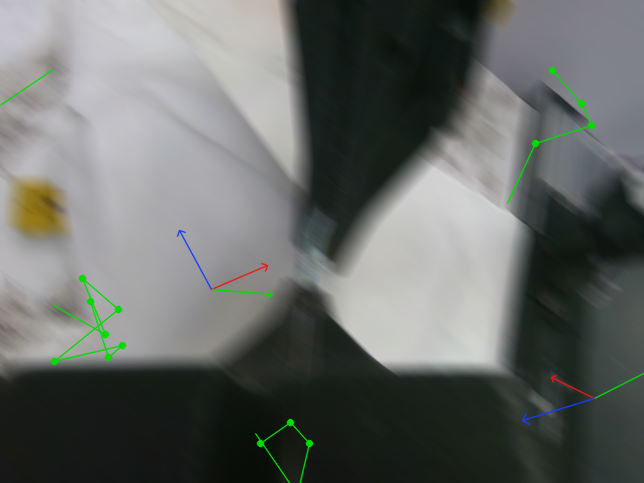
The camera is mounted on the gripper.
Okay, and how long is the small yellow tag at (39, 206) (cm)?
That's around 4 cm.
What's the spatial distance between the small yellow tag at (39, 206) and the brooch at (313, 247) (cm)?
They're about 23 cm apart.
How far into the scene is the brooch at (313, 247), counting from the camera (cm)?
Approximately 15 cm.
